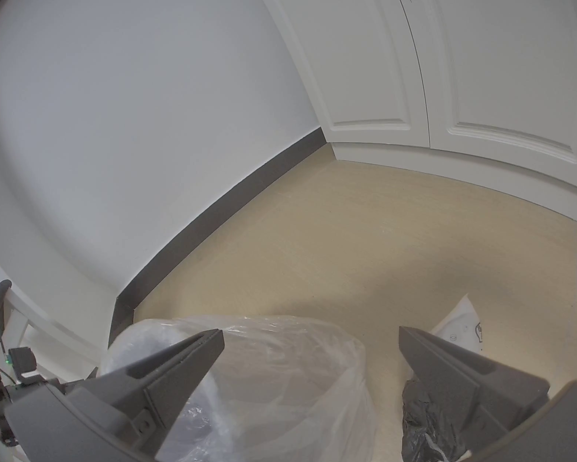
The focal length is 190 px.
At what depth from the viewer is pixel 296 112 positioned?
31.27 inches

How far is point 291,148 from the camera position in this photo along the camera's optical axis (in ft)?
2.78

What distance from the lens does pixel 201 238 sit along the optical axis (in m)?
0.76

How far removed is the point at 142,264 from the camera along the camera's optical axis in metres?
0.66

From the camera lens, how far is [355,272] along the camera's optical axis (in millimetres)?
359

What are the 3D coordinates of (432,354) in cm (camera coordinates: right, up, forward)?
(5.7, -5.0, 5.5)

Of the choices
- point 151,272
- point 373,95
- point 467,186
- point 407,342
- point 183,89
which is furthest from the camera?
point 151,272

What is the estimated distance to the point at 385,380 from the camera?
0.20 metres

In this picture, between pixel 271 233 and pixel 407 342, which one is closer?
pixel 407 342

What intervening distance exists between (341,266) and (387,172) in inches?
14.30

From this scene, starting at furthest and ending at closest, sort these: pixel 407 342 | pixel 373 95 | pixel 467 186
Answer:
pixel 373 95 > pixel 467 186 > pixel 407 342

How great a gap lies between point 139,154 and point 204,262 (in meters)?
0.44

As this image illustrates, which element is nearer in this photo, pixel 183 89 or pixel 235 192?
pixel 183 89

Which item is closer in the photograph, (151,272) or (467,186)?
(467,186)

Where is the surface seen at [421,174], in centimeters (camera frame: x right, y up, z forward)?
(38.1, 16.9, 46.4)

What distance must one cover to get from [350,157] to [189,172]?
0.60m

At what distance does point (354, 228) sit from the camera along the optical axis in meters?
0.44

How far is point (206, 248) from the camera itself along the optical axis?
0.71 meters

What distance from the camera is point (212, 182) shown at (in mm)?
720

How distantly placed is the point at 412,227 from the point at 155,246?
84.8 cm

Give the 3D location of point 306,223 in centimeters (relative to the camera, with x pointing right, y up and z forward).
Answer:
(5.2, 2.0, 54.0)

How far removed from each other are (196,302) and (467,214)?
733mm

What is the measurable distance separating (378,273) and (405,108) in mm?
402
